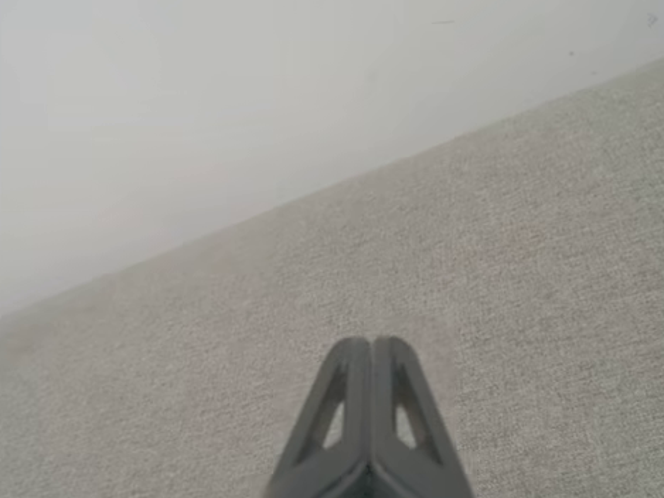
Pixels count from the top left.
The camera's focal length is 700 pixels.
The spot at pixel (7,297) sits 30.0 in from the camera.
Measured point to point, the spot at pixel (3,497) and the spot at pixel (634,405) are 11.4 in apart.
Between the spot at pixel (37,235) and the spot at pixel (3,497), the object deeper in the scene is the spot at pixel (37,235).
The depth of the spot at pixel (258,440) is 11.2 in.
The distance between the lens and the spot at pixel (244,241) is 17.4 in.
